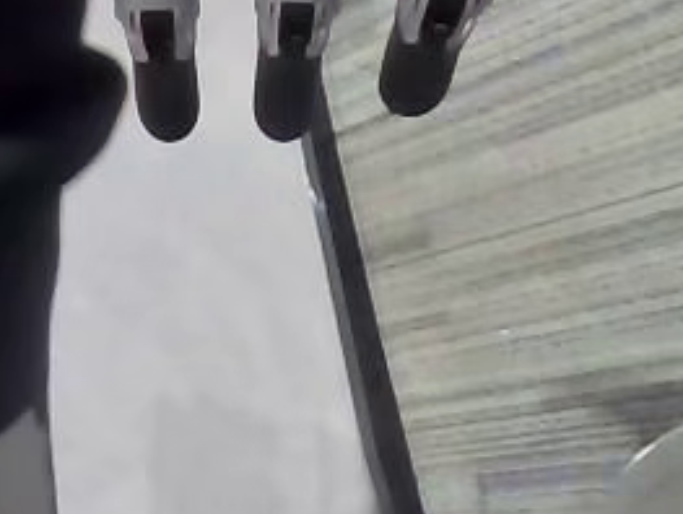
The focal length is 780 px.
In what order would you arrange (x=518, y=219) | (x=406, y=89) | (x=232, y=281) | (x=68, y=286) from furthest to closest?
(x=518, y=219)
(x=232, y=281)
(x=68, y=286)
(x=406, y=89)

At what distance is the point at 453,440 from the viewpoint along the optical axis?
73.0 centimetres

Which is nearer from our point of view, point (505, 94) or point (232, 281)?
point (232, 281)

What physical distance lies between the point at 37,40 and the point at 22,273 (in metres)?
0.02

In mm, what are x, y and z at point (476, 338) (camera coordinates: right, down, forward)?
(118, 74, 729)

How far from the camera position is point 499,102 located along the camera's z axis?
0.74 metres

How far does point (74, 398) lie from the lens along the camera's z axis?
411 millimetres

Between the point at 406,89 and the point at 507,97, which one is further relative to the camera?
the point at 507,97

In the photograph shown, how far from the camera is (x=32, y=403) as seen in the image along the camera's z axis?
84 mm

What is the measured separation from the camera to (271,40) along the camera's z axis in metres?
0.15

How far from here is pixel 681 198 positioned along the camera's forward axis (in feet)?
2.16

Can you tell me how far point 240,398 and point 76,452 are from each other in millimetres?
155

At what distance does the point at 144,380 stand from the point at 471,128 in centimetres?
41.3

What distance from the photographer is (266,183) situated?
0.66 metres

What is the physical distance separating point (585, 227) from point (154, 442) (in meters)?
0.41

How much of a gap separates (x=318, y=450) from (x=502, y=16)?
416 mm

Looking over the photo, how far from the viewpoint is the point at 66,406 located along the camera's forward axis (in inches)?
15.97

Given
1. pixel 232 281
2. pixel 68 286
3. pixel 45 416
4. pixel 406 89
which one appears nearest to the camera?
pixel 45 416

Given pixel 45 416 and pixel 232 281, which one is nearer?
pixel 45 416

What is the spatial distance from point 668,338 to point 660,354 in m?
0.01

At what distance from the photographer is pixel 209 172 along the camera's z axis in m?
0.59

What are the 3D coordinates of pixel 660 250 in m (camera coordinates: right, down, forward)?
(0.243, -0.003, 0.662)

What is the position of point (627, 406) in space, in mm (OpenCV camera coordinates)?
(223, 120, 664)
